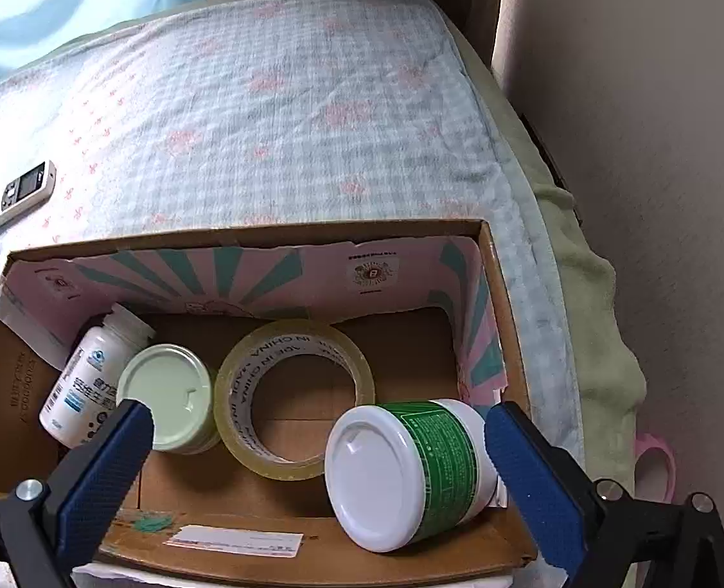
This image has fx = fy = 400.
| the point at [472, 275] depth | 21.0 centimetres |
| est. distance the point at [153, 468] to the point at [128, 570] | 11.2 centimetres |
| white lid (x, y) | [412, 471] |
| pixel of the small screen | [26, 187] |
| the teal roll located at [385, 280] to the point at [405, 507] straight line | Not found |
| white pill bottle in frame | Yes |
